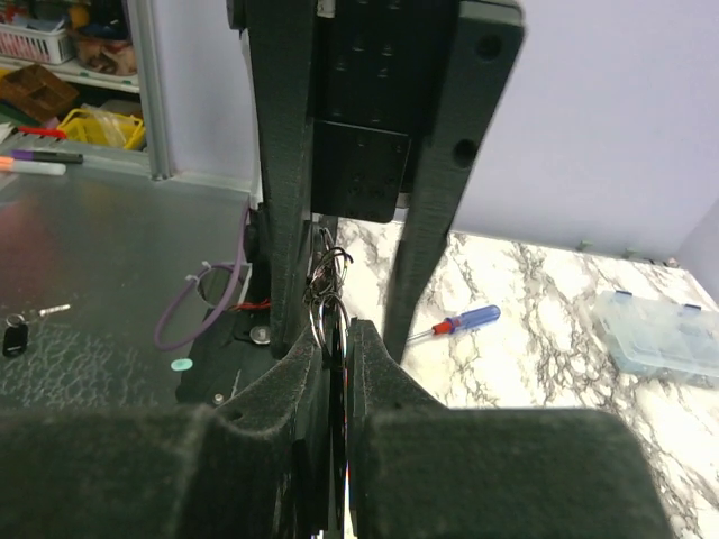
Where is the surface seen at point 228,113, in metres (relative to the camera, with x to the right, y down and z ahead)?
(-0.232, -0.274, 0.757)

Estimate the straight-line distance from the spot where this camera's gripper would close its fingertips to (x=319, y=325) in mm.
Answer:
18

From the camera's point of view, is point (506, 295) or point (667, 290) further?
point (667, 290)

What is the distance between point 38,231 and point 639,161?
1003 millimetres

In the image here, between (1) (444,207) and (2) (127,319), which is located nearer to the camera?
(1) (444,207)

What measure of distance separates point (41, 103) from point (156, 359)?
2.01m

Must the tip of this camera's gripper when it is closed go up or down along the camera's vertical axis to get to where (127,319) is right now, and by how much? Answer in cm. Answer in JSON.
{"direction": "down", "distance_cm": 3.9}

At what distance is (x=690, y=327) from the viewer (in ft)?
2.20

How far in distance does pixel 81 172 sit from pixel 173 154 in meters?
0.16

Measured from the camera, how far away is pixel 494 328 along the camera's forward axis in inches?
25.45

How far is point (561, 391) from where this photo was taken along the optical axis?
575 mm

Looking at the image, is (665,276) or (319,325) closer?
(319,325)

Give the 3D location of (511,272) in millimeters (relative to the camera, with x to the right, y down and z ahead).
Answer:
(258, -1, 762)

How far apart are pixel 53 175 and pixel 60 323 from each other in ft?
1.20

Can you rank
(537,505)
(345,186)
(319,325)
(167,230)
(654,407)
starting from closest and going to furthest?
1. (537,505)
2. (319,325)
3. (345,186)
4. (654,407)
5. (167,230)

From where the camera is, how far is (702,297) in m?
0.81

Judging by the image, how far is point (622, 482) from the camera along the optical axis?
0.03 metres

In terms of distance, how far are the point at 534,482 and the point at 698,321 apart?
2.742ft

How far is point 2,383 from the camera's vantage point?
1.492ft

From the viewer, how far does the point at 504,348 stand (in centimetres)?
61.9

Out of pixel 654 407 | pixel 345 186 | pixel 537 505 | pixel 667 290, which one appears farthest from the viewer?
pixel 667 290

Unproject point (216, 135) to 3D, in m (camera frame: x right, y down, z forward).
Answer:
(-0.261, -0.245, 0.781)

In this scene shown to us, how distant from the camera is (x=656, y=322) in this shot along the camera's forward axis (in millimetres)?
667

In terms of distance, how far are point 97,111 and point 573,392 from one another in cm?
240.2

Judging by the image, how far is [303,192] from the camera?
15.7 cm

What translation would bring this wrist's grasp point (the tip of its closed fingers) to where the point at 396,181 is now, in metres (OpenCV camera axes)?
(0.019, -0.056, 0.026)

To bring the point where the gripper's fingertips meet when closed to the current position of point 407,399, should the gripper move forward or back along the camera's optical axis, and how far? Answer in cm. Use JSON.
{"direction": "back", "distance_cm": 6.9}
